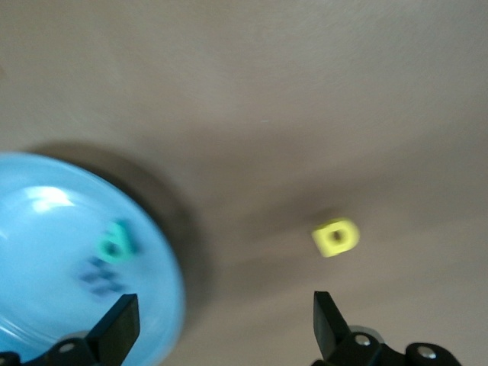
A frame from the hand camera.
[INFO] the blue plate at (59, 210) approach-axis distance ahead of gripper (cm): 5.9
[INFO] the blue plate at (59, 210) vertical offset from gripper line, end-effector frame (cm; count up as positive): +3.9
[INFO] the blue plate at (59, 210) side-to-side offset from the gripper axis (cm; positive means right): -12.9
